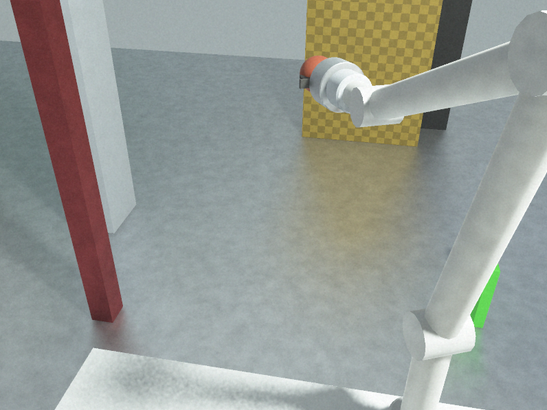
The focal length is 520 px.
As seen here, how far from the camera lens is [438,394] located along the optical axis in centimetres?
64.7

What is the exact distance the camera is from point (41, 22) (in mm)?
1362

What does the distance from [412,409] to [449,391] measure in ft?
3.869

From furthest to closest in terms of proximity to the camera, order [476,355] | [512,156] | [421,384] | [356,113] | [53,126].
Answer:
[476,355] > [53,126] > [356,113] > [421,384] > [512,156]

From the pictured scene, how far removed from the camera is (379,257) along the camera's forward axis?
2307mm

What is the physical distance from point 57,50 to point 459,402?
63.87 inches

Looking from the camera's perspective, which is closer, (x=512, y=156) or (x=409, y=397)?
(x=512, y=156)

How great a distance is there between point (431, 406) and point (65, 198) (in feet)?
4.481

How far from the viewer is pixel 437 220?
2555mm

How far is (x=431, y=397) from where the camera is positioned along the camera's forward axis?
644 mm

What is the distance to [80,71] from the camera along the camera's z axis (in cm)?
201.7

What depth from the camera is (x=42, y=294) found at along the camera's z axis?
2.094m

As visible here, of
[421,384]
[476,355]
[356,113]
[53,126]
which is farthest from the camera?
[476,355]

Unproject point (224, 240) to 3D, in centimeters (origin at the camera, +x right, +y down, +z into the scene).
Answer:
(-22.8, 16.6, 240.3)

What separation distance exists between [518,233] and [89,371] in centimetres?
220.6

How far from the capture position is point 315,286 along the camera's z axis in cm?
214.5

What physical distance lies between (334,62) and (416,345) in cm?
46.2

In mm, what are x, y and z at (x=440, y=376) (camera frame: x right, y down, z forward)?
(200, 206, 623)

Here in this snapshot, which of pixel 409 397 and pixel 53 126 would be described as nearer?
pixel 409 397

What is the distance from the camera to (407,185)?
2832mm

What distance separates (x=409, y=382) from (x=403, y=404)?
4.6 centimetres

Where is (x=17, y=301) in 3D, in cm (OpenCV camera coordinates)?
(-101.7, 38.2, 206.0)

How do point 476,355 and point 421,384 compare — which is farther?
point 476,355
